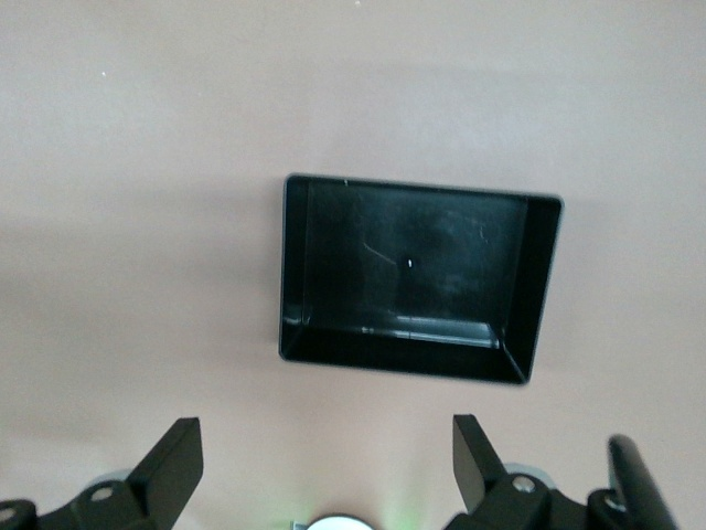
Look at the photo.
In camera coordinates, pixel (514, 139) has a depth of 55.0 centimetres.
Along the camera's viewing axis, pixel (30, 54) is 58.7 centimetres out.
Between pixel (434, 48) and pixel (434, 28), the distance is 2.3 centimetres.
The distance of pixel (514, 139) from pixel (303, 292) is about 35.6 centimetres.
Comparing how far pixel (434, 48) and pixel (303, 292) are from the camera, the nearer is pixel (434, 48).
Measured point to point, pixel (30, 54) and pixel (483, 216) are 66.4 centimetres apart.
